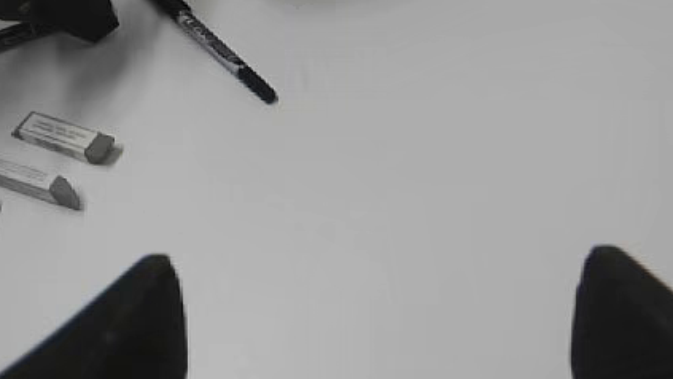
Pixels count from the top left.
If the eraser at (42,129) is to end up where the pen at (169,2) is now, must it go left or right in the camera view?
right
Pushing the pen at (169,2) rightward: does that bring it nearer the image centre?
yes
